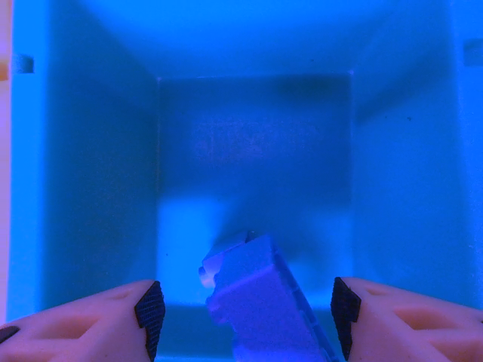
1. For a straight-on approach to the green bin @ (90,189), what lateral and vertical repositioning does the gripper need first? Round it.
Left 5 centimetres, then up 3 centimetres.
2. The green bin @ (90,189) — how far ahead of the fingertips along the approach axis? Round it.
2 centimetres.
